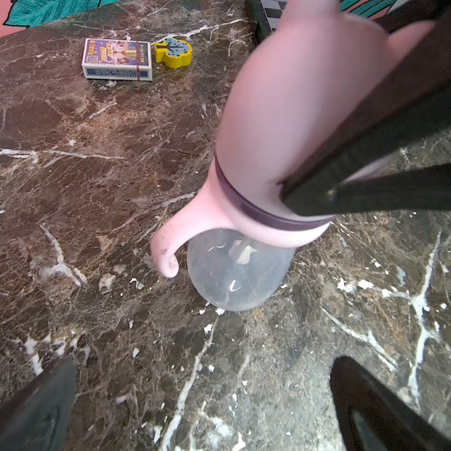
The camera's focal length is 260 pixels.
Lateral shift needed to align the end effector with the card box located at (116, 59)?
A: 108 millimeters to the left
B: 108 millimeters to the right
A: 108 millimeters to the left

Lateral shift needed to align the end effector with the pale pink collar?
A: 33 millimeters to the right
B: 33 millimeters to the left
A: 33 millimeters to the right

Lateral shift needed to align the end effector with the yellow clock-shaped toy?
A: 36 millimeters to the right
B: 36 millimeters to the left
B: 36 millimeters to the left

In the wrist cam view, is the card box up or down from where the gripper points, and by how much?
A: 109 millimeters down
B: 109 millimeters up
B: 109 millimeters up

